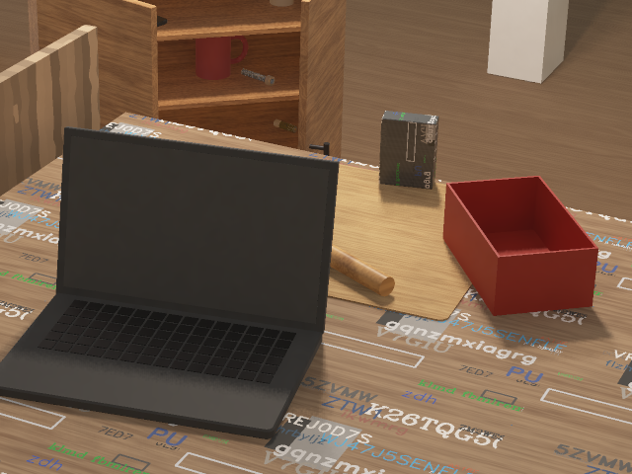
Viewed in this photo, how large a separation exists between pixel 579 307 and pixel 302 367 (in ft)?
1.185

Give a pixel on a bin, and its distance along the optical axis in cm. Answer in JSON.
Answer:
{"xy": [519, 230], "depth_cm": 224.1}

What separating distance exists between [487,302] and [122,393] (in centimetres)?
45.9

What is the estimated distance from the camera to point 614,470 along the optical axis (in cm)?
177.9

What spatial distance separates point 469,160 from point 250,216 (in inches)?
84.38

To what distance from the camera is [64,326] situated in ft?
6.502

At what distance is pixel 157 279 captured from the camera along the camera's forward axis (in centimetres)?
201.9

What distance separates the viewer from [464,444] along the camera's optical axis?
5.949ft

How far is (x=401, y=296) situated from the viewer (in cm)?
208.5

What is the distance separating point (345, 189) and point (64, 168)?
46.0 cm

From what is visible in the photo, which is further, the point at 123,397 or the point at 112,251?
the point at 112,251

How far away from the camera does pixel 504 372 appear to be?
1.942 m

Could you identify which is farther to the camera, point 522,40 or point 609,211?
point 522,40

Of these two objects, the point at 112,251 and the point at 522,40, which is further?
the point at 522,40

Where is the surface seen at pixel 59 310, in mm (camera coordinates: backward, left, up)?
(-2015, 291, -83)

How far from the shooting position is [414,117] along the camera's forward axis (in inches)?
91.54

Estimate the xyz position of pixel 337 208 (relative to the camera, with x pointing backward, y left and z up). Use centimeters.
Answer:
(-229.1, -2.7, 3.6)

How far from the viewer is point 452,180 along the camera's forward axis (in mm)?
3975
